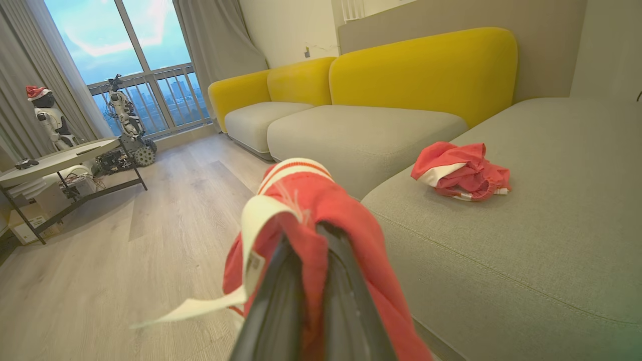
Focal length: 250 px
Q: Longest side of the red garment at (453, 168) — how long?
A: about 19 cm
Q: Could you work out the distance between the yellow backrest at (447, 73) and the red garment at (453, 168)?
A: about 86 cm
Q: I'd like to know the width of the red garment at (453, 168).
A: about 11 cm
